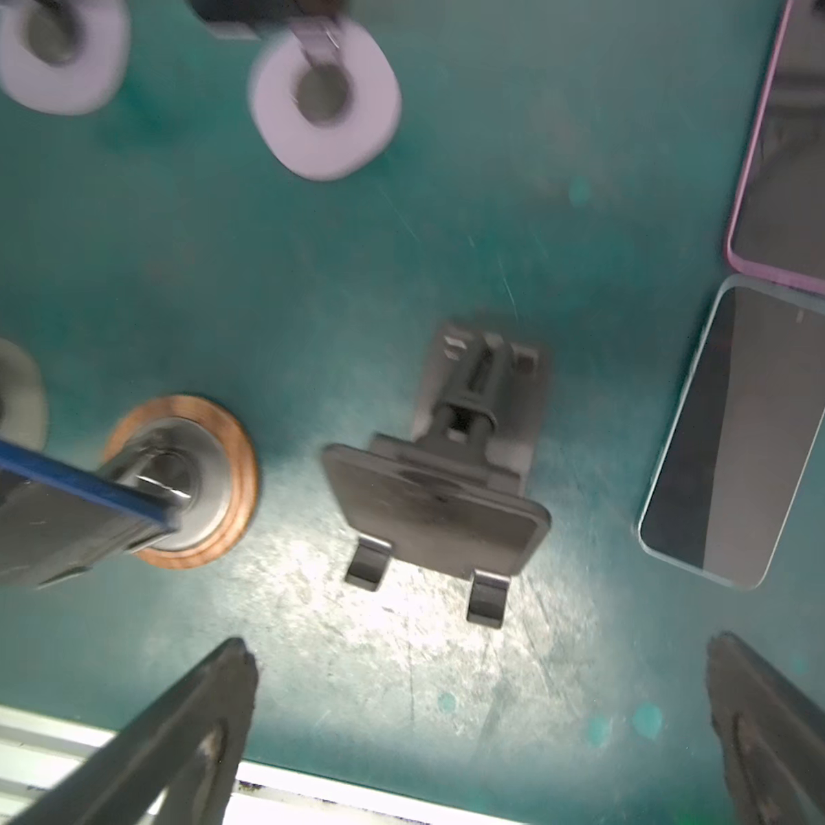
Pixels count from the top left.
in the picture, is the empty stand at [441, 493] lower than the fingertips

No.

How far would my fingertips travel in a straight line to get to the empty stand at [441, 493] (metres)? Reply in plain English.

Right now, the empty stand at [441, 493] is 0.051m from the gripper tips.

